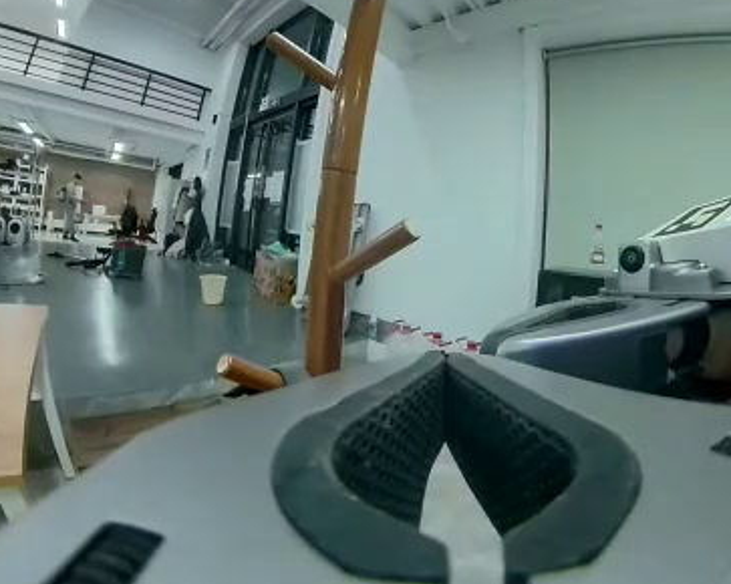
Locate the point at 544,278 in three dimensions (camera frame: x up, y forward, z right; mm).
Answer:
(26, 1172, 762)

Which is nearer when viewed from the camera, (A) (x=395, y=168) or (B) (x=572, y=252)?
(B) (x=572, y=252)

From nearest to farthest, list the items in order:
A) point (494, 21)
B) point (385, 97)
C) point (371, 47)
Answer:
point (371, 47)
point (494, 21)
point (385, 97)

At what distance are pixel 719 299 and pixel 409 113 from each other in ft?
8.47

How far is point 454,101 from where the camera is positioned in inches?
74.81

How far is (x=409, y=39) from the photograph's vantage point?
6.629ft

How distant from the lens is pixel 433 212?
6.960 feet

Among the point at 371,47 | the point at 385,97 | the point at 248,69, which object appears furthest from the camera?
the point at 248,69

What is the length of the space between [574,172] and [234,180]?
5022 millimetres

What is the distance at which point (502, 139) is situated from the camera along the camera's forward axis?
5.546 feet

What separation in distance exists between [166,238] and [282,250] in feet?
10.38

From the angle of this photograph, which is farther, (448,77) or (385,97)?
(385,97)

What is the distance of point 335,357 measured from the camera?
28.3cm

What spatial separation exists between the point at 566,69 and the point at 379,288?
7.373 feet

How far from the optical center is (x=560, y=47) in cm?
139.5

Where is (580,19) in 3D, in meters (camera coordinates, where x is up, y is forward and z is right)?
(1.690, 1.082, 1.308)

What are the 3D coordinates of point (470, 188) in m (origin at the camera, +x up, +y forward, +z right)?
(0.697, 1.902, 0.705)

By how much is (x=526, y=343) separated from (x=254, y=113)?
212.31 inches

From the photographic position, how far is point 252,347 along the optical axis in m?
2.27

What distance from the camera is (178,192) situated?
518.0 cm

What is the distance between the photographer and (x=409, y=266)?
231.1cm

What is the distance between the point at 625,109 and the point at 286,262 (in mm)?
3357
